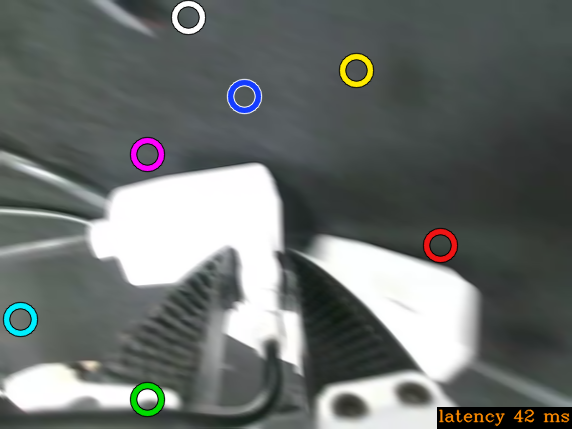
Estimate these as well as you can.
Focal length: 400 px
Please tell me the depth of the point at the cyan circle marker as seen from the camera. 224 millimeters.
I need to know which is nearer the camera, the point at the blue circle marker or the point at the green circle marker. The point at the green circle marker.
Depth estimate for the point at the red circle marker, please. 133 millimeters.
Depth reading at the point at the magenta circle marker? 131 millimeters.
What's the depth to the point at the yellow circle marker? 102 millimeters.
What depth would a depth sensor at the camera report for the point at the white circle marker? 101 millimeters.
